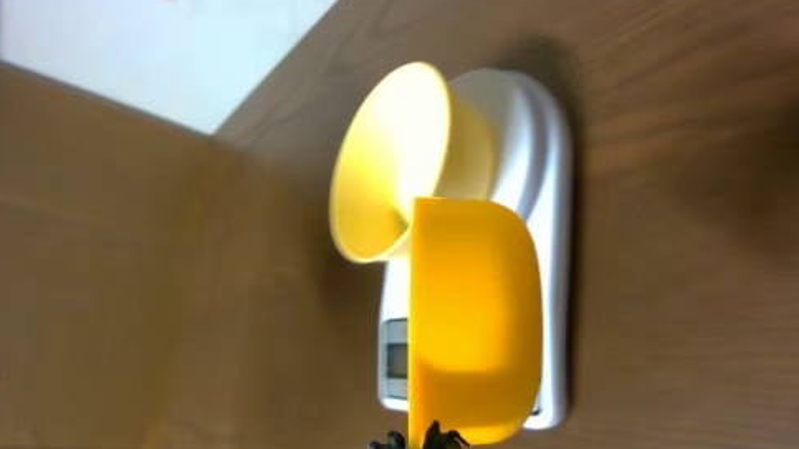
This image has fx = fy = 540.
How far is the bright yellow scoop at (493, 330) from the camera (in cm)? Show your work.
Actual span: about 2.8 cm
Opposite edges: (409, 330), (541, 330)
Apparent span = 541 - 409 = 132 px
Distance from the camera = focal length * actual span / apparent span = 540 * 2.8 / 132 = 11.5 cm
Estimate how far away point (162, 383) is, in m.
0.963
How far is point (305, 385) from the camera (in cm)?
52.0
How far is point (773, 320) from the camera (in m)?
0.211
